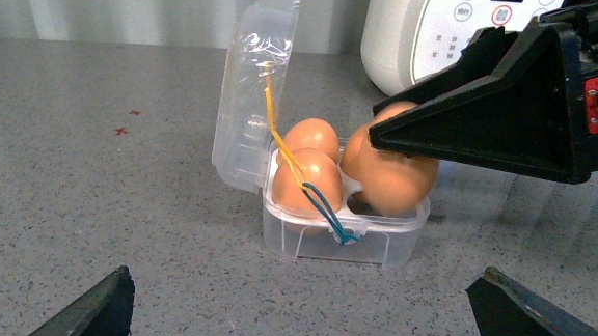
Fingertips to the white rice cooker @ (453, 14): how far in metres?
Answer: 0.390
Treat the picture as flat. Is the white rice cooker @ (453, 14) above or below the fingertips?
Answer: above
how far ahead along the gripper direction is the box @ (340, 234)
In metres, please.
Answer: 0.106
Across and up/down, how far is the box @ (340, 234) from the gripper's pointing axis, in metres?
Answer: right: 0.032, then down: 0.062
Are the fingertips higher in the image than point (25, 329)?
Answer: yes
